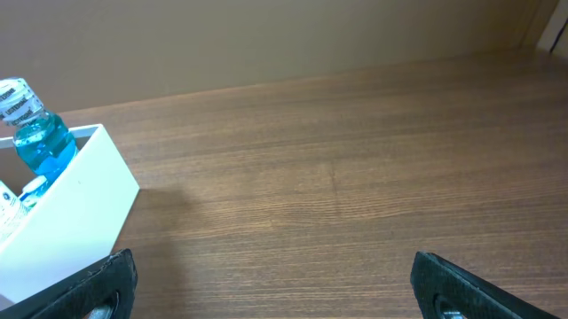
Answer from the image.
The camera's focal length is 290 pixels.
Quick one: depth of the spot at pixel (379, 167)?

Approx. 35.9 cm.

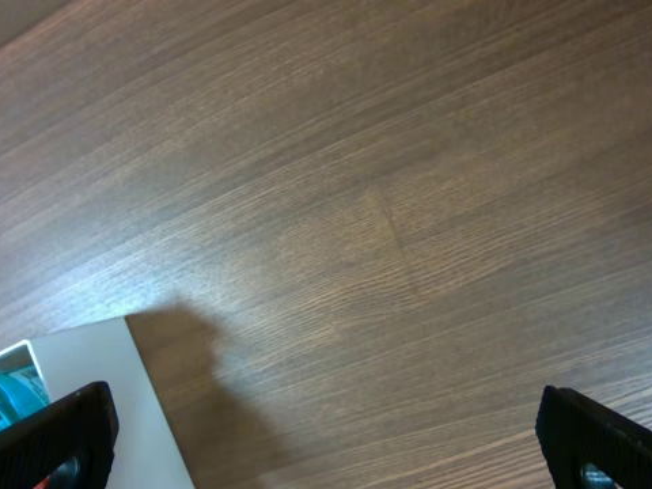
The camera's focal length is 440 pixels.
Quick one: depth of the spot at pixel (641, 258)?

Approx. 31.2 cm.

